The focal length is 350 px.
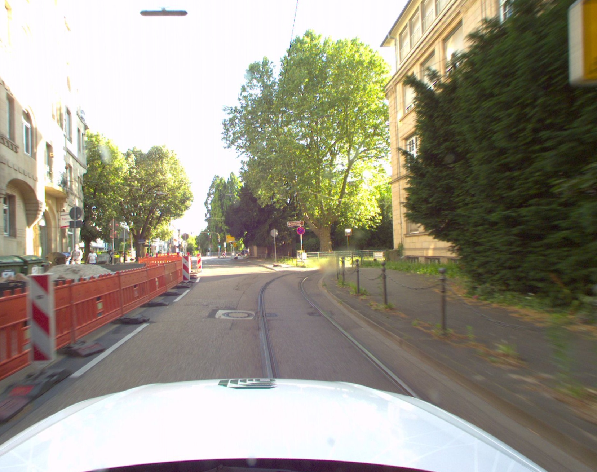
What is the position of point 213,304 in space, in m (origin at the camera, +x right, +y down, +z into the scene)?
(-2.44, 1.91, 9.51)

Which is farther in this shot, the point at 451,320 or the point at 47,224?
the point at 47,224

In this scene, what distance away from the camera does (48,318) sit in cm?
374

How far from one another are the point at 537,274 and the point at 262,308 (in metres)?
5.87

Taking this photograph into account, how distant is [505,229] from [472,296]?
2.04 m

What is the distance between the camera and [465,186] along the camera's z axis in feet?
26.3

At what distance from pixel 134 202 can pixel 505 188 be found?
141 feet

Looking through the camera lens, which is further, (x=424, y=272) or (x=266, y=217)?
(x=266, y=217)

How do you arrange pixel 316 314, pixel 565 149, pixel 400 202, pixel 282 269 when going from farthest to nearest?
pixel 282 269 → pixel 400 202 → pixel 316 314 → pixel 565 149

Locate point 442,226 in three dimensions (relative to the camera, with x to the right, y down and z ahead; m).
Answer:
(3.91, -0.23, 10.66)

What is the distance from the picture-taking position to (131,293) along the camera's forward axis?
7.89m

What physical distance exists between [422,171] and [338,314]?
4586 millimetres

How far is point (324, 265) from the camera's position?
28544 mm

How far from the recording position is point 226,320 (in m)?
7.51

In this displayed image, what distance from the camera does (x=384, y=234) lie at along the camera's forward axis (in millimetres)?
43107

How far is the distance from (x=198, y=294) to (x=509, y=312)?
338 inches

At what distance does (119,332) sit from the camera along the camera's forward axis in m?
6.30

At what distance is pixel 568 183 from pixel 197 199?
45.2 metres

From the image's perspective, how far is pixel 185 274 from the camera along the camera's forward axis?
14062 millimetres

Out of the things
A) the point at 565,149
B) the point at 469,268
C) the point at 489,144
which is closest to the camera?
the point at 565,149

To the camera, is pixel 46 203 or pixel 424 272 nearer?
pixel 424 272

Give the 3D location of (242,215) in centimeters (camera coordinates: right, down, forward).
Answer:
(-756, -268, 4510)

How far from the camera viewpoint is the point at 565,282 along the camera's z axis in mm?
7070
